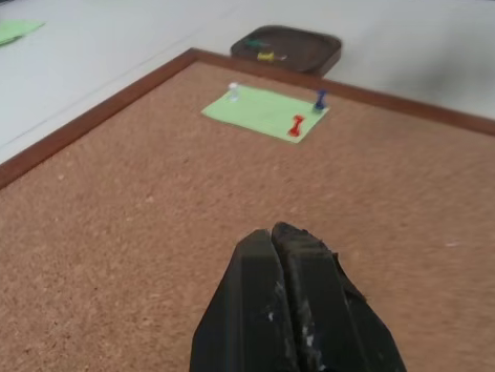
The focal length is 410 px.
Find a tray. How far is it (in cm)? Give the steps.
Location: (287, 49)
Edges: (240, 39), (339, 59)
Span in the image = √((339 − 240)² + (59 − 39)²) = 101 px
True span ≈ 9.2 cm
Distance = focal length × true span / span in the image = 410 × 9.2 / 101 = 37.3 cm
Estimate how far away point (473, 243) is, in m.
0.20
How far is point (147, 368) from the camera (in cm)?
15.3
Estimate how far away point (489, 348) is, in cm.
15.6
